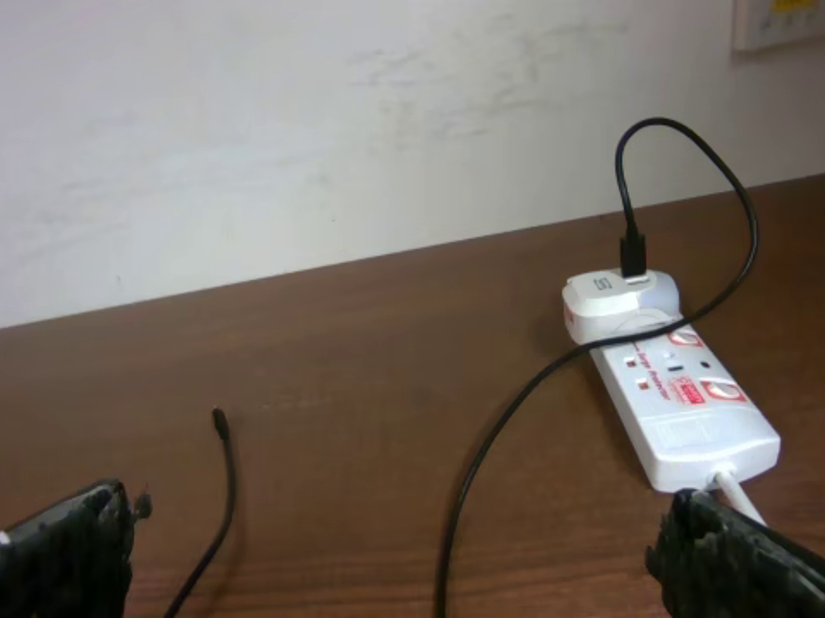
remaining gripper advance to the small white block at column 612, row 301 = 10 inches
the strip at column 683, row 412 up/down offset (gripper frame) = 4 inches down
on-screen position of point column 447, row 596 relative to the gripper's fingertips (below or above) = below
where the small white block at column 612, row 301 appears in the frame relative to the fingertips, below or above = above
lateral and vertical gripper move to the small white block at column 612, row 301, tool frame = 5 inches to the right, 3 inches down
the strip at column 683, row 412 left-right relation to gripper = right
